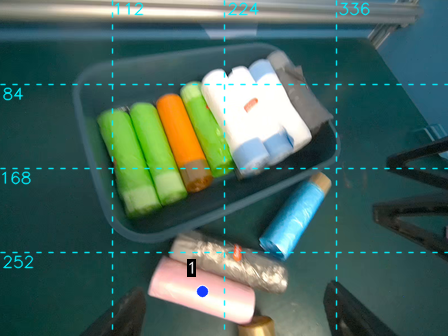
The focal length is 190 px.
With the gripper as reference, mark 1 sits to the left.
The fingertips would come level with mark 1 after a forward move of 3.2 in.
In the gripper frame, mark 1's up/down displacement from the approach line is 4.8 in down.
